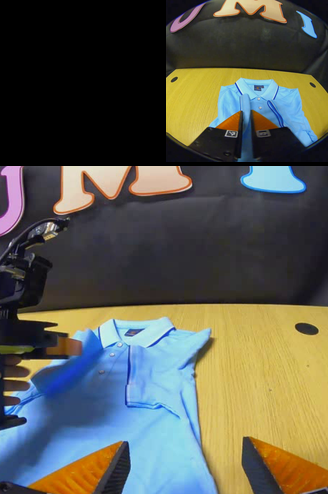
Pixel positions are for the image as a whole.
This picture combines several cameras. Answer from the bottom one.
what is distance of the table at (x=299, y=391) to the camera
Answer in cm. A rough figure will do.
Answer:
Estimated at 27 centimetres.
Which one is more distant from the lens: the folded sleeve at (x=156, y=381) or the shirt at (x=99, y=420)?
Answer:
the folded sleeve
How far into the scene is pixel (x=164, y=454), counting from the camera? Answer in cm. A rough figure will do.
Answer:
About 21 centimetres.
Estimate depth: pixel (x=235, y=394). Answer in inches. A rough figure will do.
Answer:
Its depth is about 11 inches.
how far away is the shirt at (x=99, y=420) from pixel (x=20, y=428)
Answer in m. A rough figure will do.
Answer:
About 0.13 metres, straight-line.
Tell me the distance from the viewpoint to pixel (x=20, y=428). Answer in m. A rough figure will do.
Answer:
Pixel (x=20, y=428) sits about 0.25 metres away.
